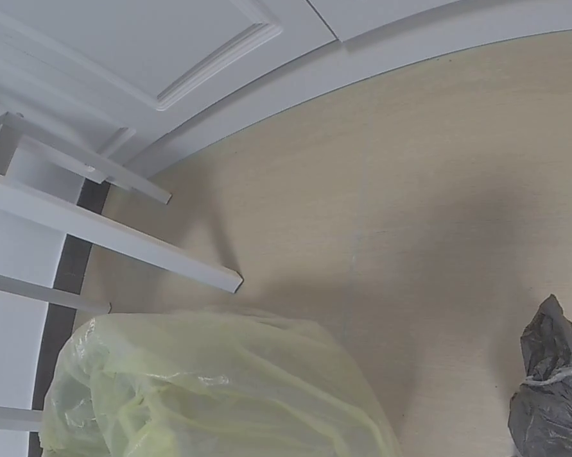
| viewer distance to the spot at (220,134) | 0.683 metres |
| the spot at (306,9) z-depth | 0.394 metres |
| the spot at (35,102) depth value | 0.597 metres |
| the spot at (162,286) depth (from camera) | 0.643 metres |
